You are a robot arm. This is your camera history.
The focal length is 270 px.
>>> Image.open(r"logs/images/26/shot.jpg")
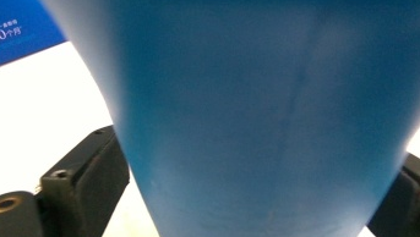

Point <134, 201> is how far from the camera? 16.9 cm
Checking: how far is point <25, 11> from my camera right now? 27.5 cm
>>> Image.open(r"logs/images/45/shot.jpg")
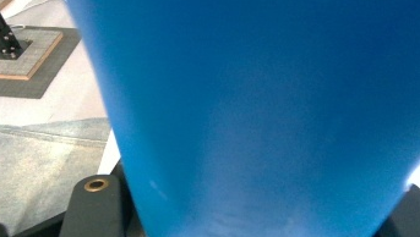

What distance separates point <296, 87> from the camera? 4.1 cm
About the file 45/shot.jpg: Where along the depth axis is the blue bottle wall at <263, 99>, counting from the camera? 4.2 cm
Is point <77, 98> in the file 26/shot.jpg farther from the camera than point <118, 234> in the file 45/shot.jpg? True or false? True
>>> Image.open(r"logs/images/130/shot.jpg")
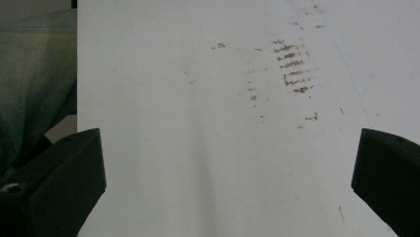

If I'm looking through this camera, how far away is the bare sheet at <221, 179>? 25.3 cm
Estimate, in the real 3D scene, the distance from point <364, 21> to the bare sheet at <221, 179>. 27.0 cm
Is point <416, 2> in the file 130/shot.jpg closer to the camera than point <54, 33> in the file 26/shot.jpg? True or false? False
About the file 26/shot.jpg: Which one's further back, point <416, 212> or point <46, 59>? Point <46, 59>
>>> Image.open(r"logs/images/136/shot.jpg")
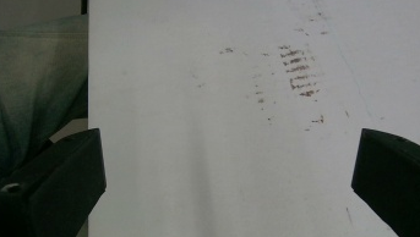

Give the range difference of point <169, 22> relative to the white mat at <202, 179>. 7.6 cm
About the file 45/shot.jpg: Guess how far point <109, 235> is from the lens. 6.0 cm
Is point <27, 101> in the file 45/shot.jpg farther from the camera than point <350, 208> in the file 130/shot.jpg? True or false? True
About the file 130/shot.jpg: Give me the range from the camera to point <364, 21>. 33.8 cm
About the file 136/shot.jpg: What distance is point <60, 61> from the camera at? 42.2 cm
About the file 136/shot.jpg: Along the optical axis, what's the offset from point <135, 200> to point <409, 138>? 4.3 cm
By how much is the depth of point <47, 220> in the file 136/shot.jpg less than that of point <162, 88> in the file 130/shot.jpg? 22.5 cm
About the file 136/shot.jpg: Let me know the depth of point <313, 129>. 28.4 cm
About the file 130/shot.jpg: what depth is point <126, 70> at 29.2 cm
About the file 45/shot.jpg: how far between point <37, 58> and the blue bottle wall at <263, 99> 159.2 cm
